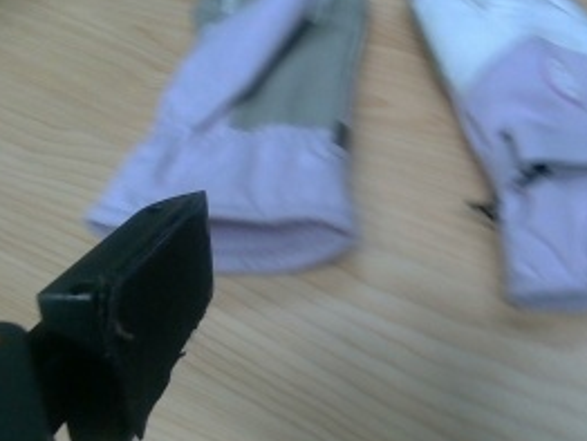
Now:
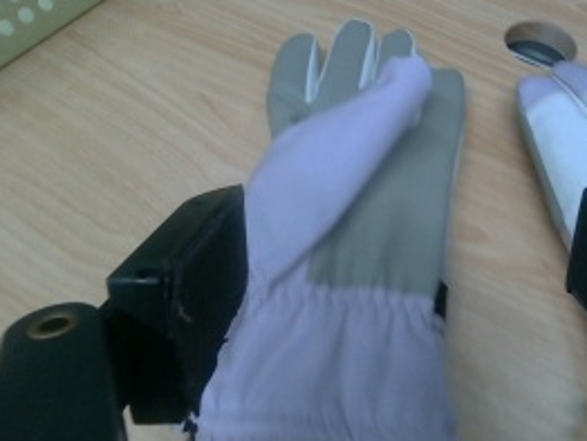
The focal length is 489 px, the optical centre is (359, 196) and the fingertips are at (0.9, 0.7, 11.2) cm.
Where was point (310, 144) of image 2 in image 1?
[225, 33]
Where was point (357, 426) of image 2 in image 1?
[266, 206]
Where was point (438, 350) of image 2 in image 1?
[336, 163]
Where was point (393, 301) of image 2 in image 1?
[297, 132]
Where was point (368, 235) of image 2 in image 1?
[278, 94]
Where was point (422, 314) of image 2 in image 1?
[322, 140]
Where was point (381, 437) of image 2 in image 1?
[287, 211]
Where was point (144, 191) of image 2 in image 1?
[89, 99]
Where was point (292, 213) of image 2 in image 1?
[212, 82]
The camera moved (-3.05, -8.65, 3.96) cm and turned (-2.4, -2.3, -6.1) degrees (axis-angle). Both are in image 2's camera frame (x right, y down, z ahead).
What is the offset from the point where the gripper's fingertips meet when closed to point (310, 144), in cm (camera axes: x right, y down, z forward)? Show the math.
In image 1: (225, 33)
Lens distortion: small
Without the rotation = (225, 33) rotated by (2.4, 2.3, 6.1) degrees = (263, -1)
Parallax in y = -1 − 144 = -145 px
Pixels from centre = -1 − 196 = -197 px
Depth = (focal length × move down − pixels from centre × move ahead) / parallax = (489 × (-8.65) − (-197) × 3.96) / (-145) = (-4229.85 − (-780.12)) / (-145) = -3449.73 / (-145) = 23.8 cm
Right of the camera = (x − centre x) × depth / focal length = (310 − 359) × 23.8 / 489 = -2.4 cm
Down from the camera = (y − centre y) × depth / focal length = (144 − 196) × 23.8 / 489 = -2.5 cm
Offset = (right, down, depth) − fingertips = (-2.4, -2.5, 23.8) − (0.9, 0.7, 11.2) = (-3.3, -3.2, 12.6) cm
Between the fingers? no
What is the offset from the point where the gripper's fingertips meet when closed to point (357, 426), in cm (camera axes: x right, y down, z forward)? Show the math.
In image 1: (266, 206)
Lens distortion: small
Without the rotation = (266, 206) rotated by (2.4, 2.3, 6.1) degrees = (287, 177)
Parallax in y = 177 − 426 = -249 px
Pixels from centre = 177 − 196 = -19 px
Depth = (focal length × move down − pixels from centre × move ahead) / parallax = (489 × (-8.65) − (-19) × 3.96) / (-249) = (-4229.85 − (-75.24)) / (-249) = -4154.61 / (-249) = 16.7 cm
Right of the camera = (x − centre x) × depth / focal length = (357 − 359) × 16.7 / 489 = -0.1 cm
Down from the camera = (y − centre y) × depth / focal length = (426 − 196) × 16.7 / 489 = 7.9 cm
Offset = (right, down, depth) − fingertips = (-0.1, 7.9, 16.7) − (0.9, 0.7, 11.2) = (-1.0, 7.2, 5.5) cm
Between the fingers? no
